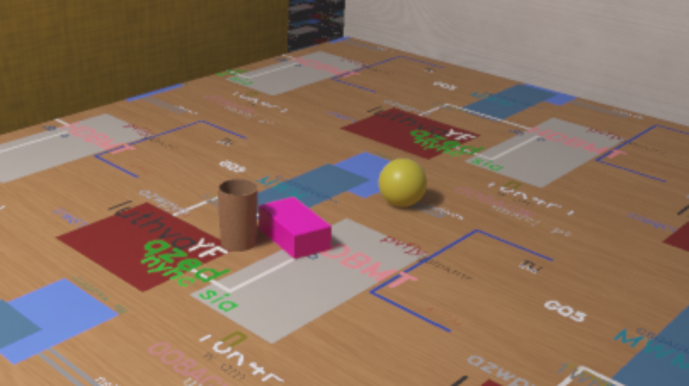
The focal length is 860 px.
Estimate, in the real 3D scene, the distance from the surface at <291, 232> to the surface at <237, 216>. about 4 cm
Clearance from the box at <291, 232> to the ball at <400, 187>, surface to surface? about 8 cm
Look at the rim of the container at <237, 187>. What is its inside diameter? about 3 cm
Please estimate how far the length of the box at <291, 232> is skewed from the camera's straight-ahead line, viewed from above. about 34°
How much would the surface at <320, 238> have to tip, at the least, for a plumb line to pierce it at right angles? about 89°
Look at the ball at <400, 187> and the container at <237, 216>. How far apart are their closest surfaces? about 13 cm
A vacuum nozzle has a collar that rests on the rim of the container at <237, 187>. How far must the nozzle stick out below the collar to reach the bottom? about 5 cm
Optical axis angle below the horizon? about 26°
